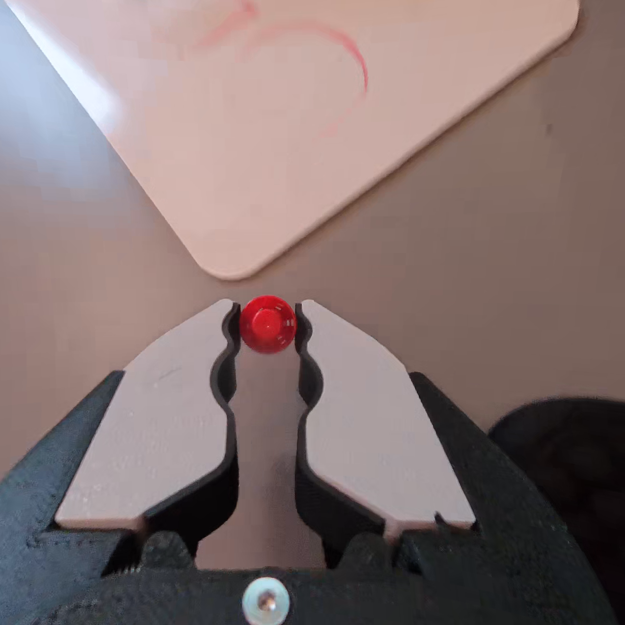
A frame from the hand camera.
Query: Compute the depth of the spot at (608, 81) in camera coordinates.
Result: The spot at (608, 81) sits about 0.211 m away.
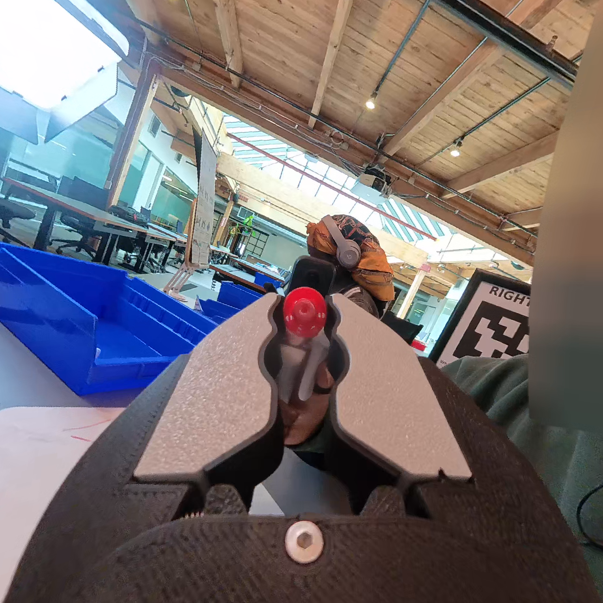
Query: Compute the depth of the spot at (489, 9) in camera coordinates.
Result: The spot at (489, 9) sits about 2.220 m away.
